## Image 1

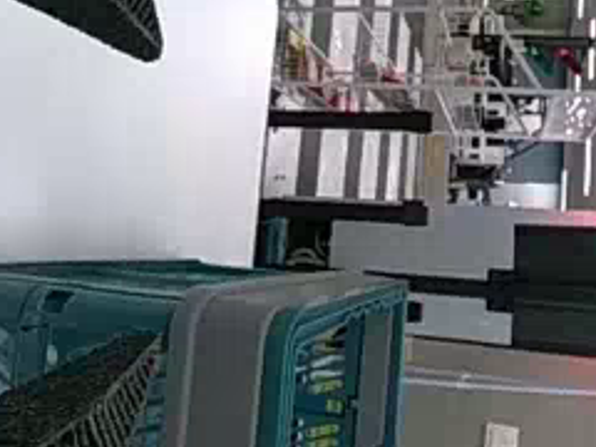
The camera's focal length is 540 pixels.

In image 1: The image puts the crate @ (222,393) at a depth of twenty-seven centimetres.
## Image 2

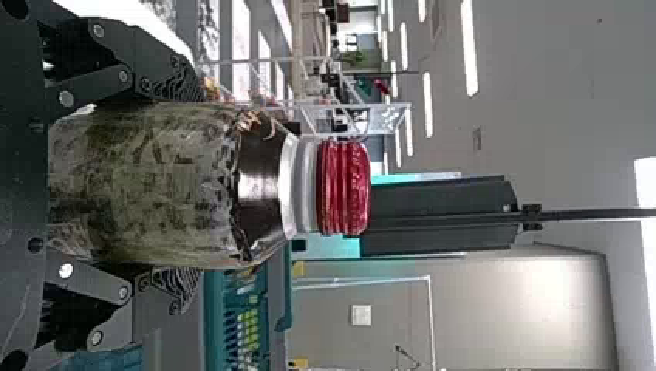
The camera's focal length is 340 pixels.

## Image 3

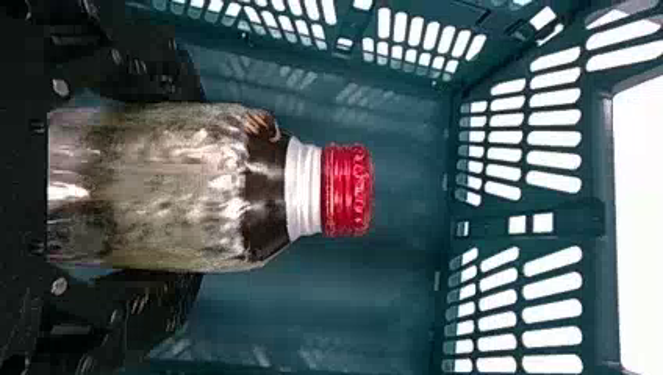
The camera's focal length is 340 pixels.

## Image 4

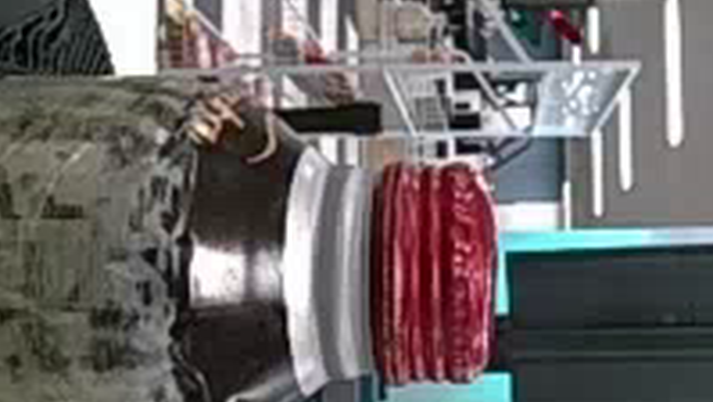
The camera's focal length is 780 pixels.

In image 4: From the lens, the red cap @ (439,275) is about thirteen centimetres away.
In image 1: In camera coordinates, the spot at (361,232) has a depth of two hundred thirty-two centimetres.
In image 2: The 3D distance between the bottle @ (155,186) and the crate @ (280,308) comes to forty-eight centimetres.
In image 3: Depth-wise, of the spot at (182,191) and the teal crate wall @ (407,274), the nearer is the spot at (182,191).
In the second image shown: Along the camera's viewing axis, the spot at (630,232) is one hundred ninety-five centimetres out.
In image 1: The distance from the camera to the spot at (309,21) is three hundred two centimetres.
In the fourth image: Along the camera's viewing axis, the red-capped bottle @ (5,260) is twelve centimetres out.
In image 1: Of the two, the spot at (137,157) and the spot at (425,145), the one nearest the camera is the spot at (137,157).
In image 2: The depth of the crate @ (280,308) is fifty-five centimetres.
